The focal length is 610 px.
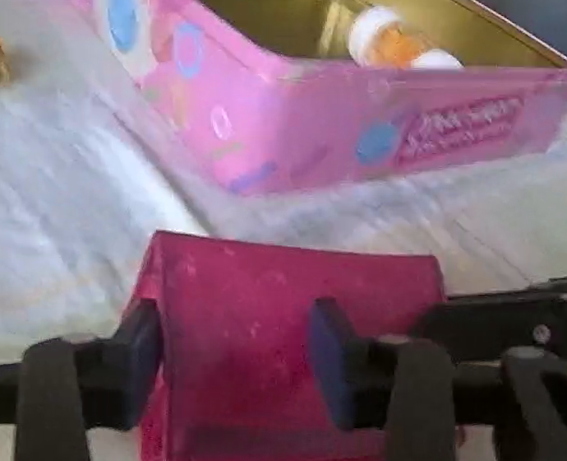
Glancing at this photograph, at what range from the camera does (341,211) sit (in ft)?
0.969

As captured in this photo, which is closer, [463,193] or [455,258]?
[455,258]

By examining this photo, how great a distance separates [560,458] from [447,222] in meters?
0.257

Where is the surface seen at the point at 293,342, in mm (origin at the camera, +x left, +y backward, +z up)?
(-3, -151, -28)

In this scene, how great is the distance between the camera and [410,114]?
313mm

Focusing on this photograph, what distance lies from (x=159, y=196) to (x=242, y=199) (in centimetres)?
3.9

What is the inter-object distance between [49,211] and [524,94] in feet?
0.975

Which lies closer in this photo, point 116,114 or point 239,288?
point 239,288

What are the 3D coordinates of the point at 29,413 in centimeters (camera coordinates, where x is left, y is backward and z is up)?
(3.4, -7.7, -2.6)

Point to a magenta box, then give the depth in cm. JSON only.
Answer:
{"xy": [248, 347], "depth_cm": 14.7}

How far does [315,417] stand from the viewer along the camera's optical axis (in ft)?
0.469

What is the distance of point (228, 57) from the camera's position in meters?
0.271

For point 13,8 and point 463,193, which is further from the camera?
point 13,8

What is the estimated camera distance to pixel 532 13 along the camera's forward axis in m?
0.661

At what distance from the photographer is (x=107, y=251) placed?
0.228 m

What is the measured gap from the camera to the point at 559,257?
1.047ft

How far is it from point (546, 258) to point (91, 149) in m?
0.242

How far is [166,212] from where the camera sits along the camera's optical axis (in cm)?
25.6

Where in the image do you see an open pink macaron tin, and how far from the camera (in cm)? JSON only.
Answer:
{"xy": [322, 68], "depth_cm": 26.1}
